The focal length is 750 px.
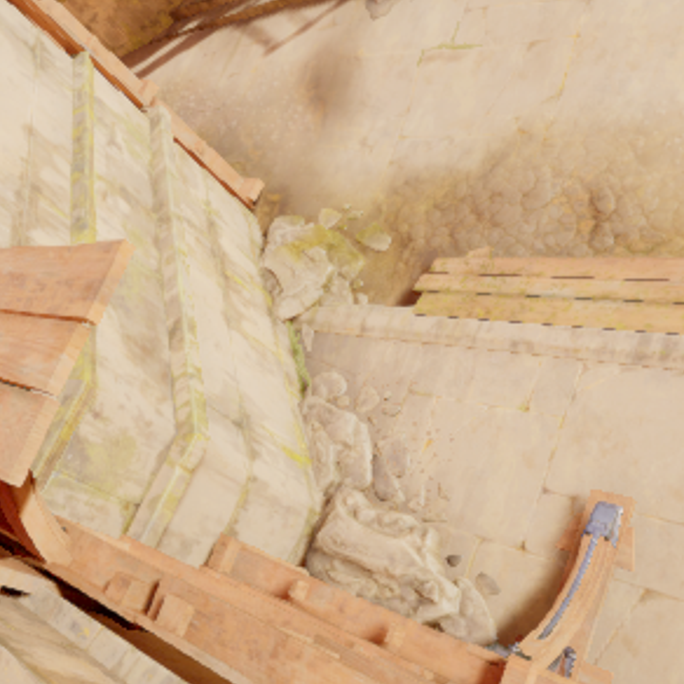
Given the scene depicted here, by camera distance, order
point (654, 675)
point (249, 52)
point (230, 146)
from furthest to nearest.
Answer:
point (249, 52) > point (230, 146) > point (654, 675)

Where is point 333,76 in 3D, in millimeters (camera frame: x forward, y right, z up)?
(9382, -171, 3199)

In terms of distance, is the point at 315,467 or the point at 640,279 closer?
the point at 640,279

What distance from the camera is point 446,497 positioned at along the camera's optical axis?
238 inches

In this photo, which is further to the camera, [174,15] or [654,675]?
[174,15]

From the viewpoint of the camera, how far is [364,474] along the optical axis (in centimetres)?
650

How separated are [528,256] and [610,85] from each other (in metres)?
1.90

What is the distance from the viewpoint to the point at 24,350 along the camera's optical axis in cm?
250

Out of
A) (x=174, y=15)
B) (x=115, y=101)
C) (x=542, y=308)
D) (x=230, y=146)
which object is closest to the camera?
(x=542, y=308)

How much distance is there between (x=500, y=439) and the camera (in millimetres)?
6069

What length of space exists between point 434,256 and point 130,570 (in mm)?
5457

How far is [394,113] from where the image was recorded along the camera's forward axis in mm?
8786

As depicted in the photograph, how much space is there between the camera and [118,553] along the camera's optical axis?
2752mm

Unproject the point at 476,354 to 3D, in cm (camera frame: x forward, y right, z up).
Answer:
(658, 109, -13)

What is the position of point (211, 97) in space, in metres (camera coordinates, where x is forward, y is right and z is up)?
(10.50, -1.87, 3.38)

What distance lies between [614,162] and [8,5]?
220 inches

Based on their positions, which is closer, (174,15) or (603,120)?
(603,120)

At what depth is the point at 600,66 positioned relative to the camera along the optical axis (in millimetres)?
7725

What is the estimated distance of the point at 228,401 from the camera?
6.02m

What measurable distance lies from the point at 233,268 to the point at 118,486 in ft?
10.7

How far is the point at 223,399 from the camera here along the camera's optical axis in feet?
19.6

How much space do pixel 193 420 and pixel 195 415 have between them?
0.15 feet

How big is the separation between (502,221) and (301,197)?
8.25 ft
